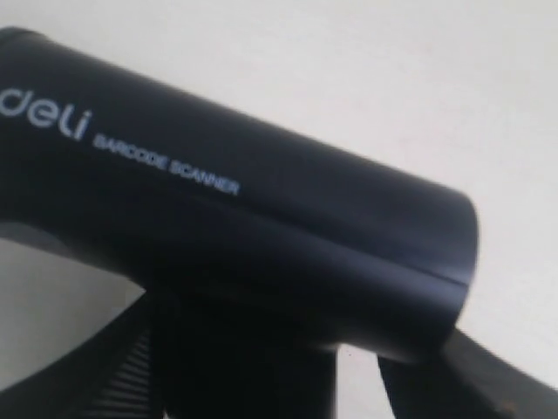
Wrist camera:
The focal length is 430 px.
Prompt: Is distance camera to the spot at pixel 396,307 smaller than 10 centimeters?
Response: yes

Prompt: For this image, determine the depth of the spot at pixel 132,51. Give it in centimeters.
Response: 19.9

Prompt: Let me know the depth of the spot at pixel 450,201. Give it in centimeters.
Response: 8.2

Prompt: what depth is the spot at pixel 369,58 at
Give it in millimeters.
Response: 210

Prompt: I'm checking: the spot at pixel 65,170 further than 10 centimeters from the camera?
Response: no

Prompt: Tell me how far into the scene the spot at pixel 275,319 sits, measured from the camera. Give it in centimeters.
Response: 8.1

